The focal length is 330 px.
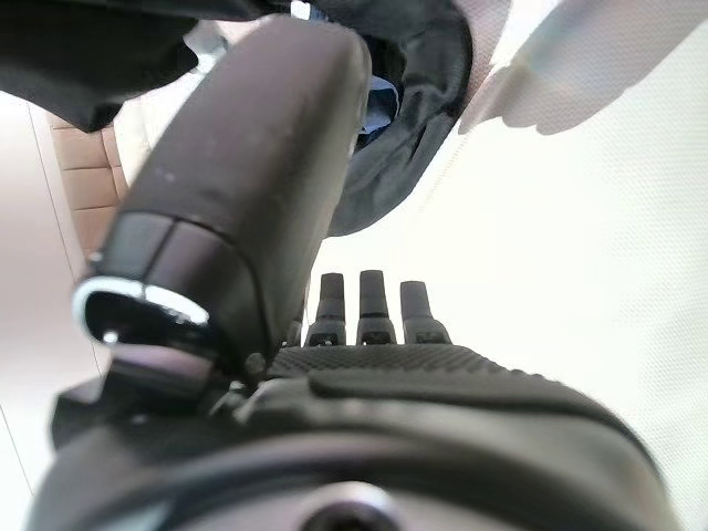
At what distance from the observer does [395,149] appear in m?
0.331

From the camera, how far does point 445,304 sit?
33.9cm

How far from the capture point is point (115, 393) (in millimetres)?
54

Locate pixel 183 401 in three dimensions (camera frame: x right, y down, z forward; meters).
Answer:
(-0.022, 0.021, 0.052)

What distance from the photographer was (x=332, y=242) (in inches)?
18.11

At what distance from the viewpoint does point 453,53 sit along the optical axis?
280 millimetres

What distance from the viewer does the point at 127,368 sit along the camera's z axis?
5.4 centimetres

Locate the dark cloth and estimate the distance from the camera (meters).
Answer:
(409, 123), 0.313 meters

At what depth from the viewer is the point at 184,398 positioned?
52mm

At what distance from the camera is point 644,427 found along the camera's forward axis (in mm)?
255
